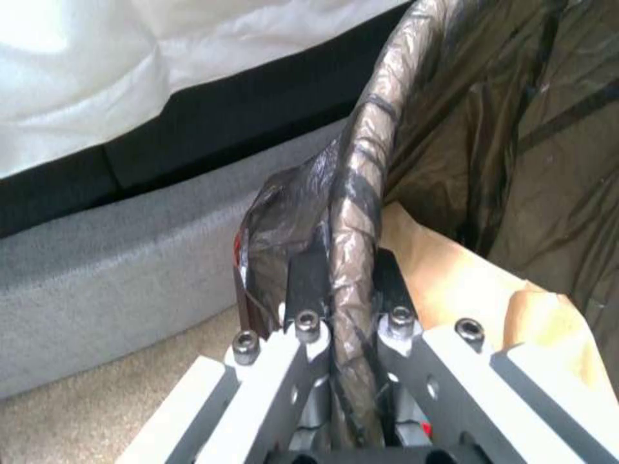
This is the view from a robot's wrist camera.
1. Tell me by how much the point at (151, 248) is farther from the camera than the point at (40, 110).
About 14.1 cm.
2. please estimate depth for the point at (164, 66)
About 20.7 cm.
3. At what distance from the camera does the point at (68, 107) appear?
About 17.9 cm.
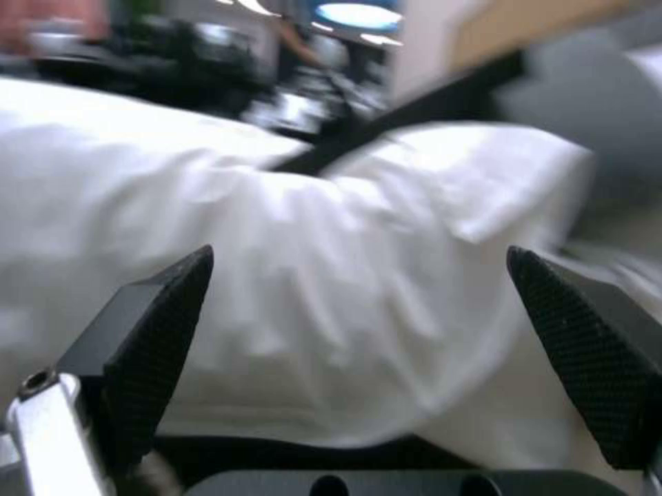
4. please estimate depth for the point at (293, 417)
About 36.2 cm.
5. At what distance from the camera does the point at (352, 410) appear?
About 34.4 cm.
